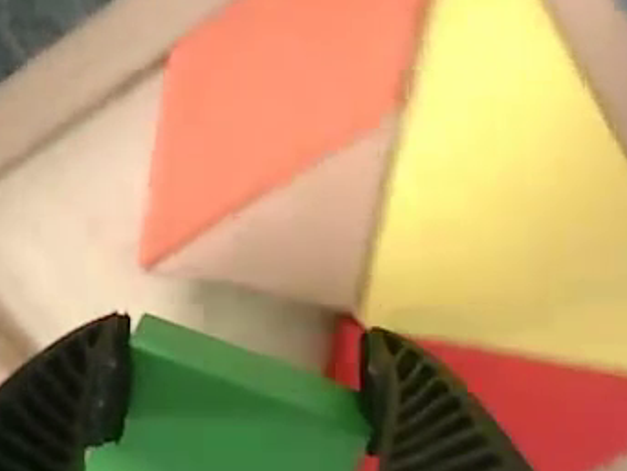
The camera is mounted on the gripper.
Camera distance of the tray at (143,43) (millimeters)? 122 mm
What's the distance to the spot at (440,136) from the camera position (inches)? 5.1 in
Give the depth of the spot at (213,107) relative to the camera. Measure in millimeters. 126 mm
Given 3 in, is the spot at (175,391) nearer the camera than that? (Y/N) N
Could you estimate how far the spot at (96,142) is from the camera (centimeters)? 13.1 cm
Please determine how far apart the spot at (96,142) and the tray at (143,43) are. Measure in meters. 0.020 m
